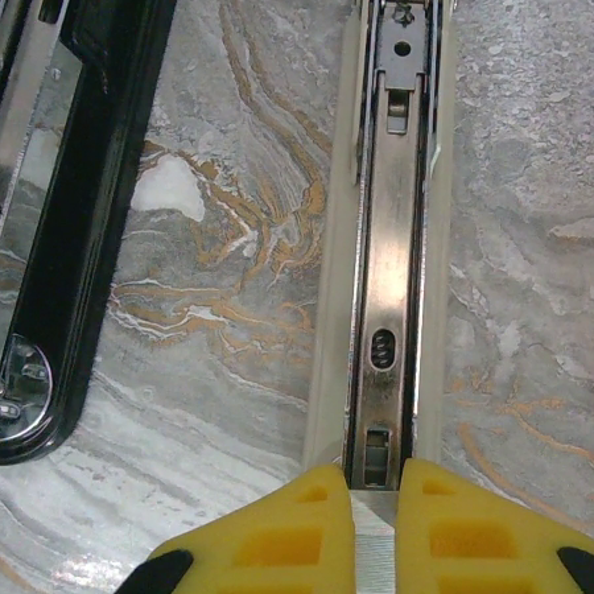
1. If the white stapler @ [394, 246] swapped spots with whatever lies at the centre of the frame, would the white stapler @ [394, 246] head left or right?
Left
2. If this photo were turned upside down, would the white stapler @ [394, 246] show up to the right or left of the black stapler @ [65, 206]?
Left
